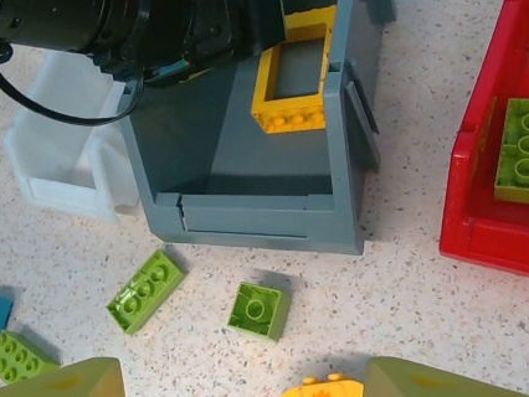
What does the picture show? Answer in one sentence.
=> A speckled surface holds gray, white and red plastic bins with green and yellow toy bricks in and around them, while a black robotic device reaches in from the top.
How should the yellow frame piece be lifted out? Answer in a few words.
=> Grip one side bar and lift gently.
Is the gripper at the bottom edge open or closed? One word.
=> Open
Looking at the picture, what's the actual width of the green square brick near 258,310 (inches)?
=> 1.4 inches
